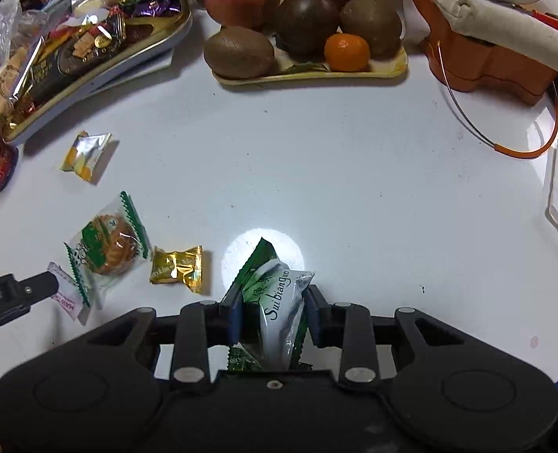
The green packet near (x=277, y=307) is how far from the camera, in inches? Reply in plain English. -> The camera is separated from the green packet near (x=277, y=307) by 4.9 in.
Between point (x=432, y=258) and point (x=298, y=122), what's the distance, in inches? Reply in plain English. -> Straight-line distance, point (x=432, y=258) to point (x=298, y=122): 5.9 in.
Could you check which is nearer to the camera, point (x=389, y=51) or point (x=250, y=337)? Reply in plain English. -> Checking point (x=389, y=51) against point (x=250, y=337), the one with less depth is point (x=250, y=337).
